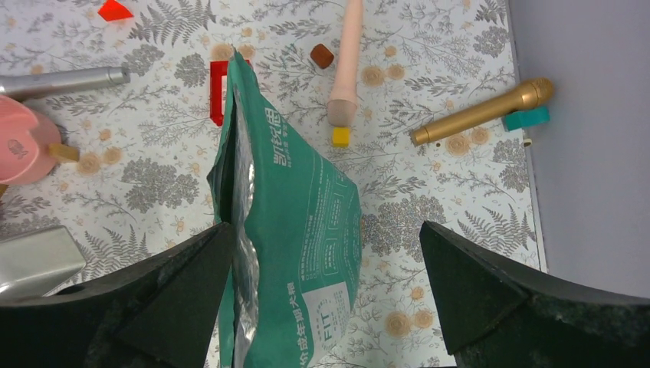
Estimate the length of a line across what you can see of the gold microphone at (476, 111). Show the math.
Actual size ≈ 23.4 cm
Edges: (411, 133), (553, 86)
Apparent size = sqrt((553 - 411)^2 + (133 - 86)^2) = 150 px
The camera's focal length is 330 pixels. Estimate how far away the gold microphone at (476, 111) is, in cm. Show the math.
Distance from the camera = focal length * actual size / apparent size = 330 * 23.4 / 150 = 51.5 cm
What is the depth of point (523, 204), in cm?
53.4
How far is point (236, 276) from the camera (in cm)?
17.7
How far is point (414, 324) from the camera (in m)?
0.51
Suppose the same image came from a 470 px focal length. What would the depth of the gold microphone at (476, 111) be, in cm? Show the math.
Distance from the camera = focal length * actual size / apparent size = 470 * 23.4 / 150 = 73.3 cm
